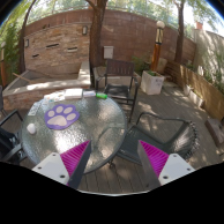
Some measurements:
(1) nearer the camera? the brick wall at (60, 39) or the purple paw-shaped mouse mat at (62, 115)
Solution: The purple paw-shaped mouse mat is closer to the camera.
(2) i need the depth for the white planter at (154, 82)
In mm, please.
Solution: Roughly 2284 mm from the viewpoint.
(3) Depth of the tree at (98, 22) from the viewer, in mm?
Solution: 2126 mm or so.
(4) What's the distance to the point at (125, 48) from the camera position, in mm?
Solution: 3192 mm or so.
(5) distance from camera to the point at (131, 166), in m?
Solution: The depth is 1.092 m.
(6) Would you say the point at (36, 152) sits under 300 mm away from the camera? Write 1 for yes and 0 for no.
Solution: 0
